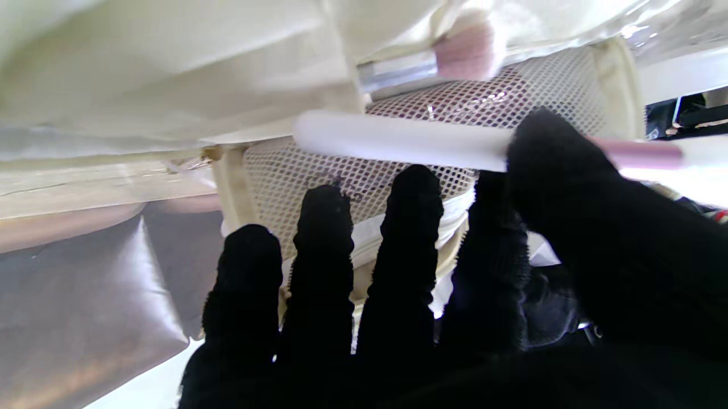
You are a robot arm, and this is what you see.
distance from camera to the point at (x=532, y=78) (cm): 15.9
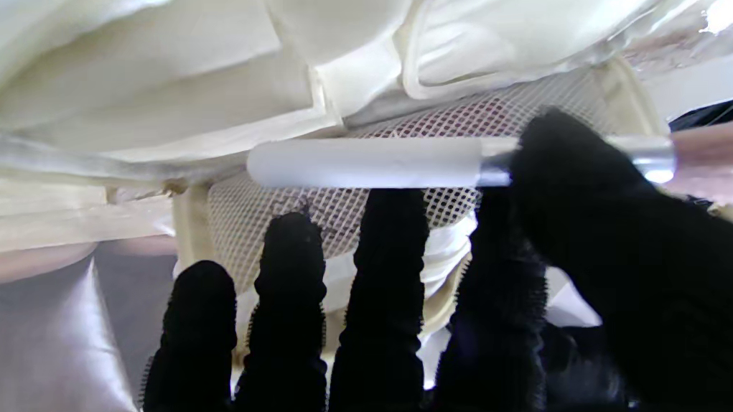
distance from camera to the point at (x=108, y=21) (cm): 9.5
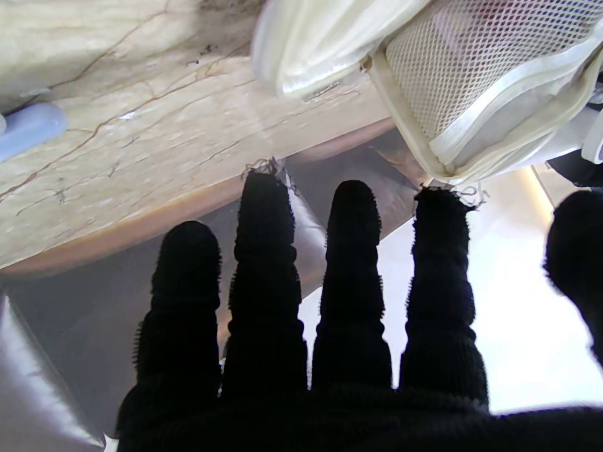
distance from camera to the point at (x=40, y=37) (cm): 12.3
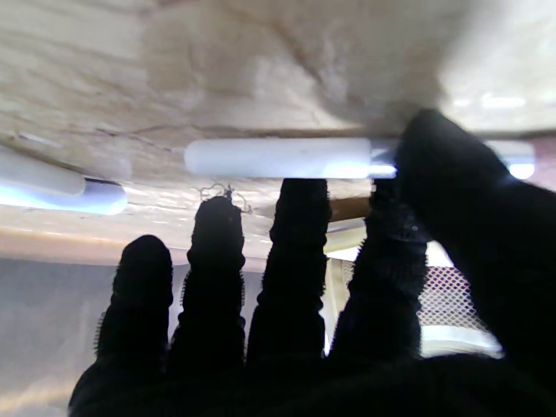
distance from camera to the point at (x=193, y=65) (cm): 6.0
